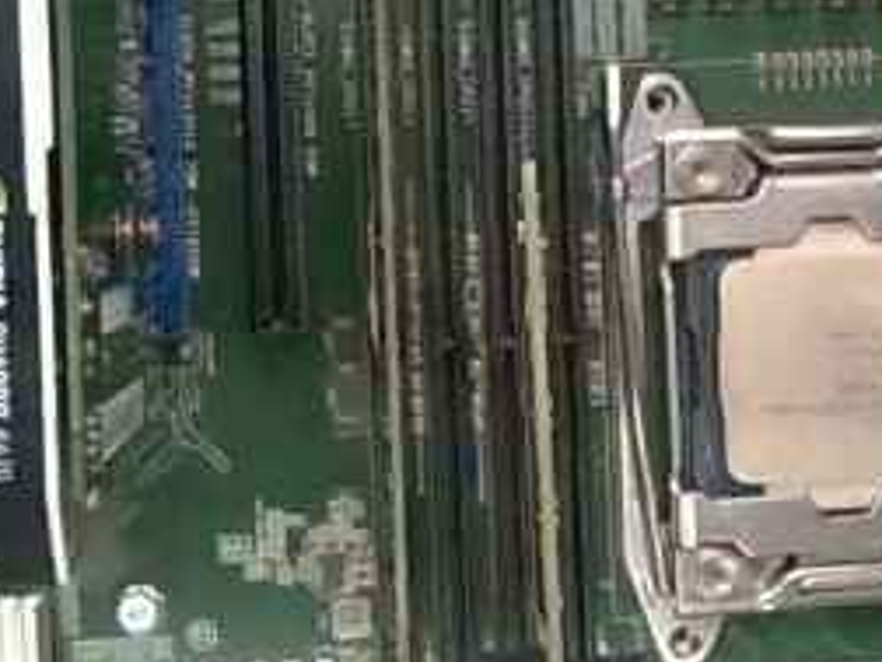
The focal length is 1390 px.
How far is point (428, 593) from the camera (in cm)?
23.7
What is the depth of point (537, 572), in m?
0.24
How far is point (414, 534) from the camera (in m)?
0.24
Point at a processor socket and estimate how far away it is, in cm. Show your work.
Position in the image: (824, 323)
Endpoints: (819, 128), (845, 604)
Size in the image = sqrt((845 - 819)^2 + (604 - 128)^2) = 477 px
Physical size ≈ 8.2 cm
Depth = focal length * physical size / size in the image = 1390 * 8.2 / 477 = 23.9 cm
